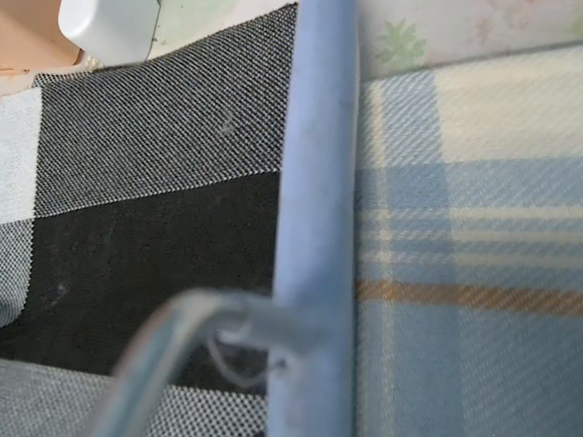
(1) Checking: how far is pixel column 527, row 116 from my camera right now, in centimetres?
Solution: 16.1 cm.
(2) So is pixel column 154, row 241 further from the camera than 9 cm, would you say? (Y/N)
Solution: Y.
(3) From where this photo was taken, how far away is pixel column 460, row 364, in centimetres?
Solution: 15.2 cm.
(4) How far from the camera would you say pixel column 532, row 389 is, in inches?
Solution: 5.7 in.
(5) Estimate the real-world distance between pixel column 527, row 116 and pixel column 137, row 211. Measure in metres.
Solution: 0.162 m.
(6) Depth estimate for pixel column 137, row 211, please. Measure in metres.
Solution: 0.208 m.
